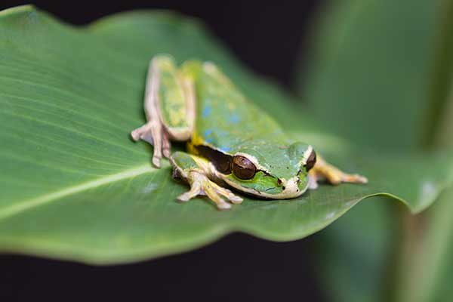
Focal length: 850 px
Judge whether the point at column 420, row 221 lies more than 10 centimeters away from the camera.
yes
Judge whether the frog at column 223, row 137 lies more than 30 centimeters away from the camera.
no
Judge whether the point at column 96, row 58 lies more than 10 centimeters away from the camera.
yes
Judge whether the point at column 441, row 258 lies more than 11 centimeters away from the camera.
yes
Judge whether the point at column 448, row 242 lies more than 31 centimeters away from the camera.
no
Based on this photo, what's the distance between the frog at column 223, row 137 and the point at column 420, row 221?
~5.7 centimeters
